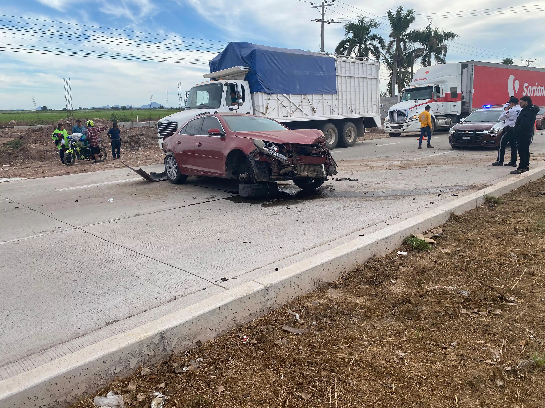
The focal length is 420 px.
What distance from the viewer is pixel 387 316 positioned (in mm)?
3428

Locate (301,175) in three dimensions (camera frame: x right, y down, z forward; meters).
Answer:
(0.52, -0.52, 7.53)

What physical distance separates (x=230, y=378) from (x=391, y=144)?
18945mm

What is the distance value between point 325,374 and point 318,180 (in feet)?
19.9

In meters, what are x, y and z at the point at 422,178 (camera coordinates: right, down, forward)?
(3.50, -0.60, 9.72)

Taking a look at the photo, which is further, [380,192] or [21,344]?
[380,192]

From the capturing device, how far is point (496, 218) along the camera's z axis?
6.07 metres

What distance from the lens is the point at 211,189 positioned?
9344mm

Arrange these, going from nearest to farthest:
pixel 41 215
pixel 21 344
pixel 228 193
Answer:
pixel 21 344, pixel 41 215, pixel 228 193

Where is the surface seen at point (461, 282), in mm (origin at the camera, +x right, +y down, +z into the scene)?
(1813, 753, 3992)

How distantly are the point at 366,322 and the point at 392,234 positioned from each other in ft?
6.05

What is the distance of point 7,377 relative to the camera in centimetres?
258

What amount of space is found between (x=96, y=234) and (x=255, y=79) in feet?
37.0

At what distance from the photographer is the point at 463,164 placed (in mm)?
11852

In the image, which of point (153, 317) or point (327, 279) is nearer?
point (153, 317)

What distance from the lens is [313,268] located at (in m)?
3.93

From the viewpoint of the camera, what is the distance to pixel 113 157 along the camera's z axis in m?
19.2

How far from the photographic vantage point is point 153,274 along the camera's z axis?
4250mm

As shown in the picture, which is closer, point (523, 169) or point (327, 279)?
point (327, 279)

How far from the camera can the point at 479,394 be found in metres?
2.44

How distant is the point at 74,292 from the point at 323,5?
41.2 m

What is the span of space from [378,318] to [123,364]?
1.96 m

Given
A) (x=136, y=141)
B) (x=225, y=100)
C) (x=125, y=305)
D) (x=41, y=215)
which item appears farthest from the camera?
(x=136, y=141)
